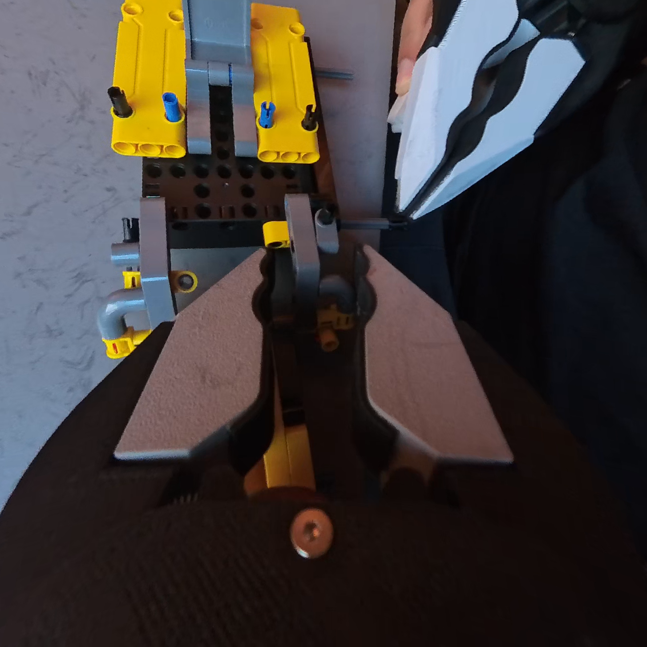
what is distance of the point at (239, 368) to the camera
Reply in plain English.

Its depth is about 8.1 cm.

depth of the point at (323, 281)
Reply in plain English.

The camera is 12.5 cm from the point at (323, 281).

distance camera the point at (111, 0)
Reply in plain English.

The depth is 15.3 cm.

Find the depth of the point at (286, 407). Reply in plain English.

12.7 cm, roughly.

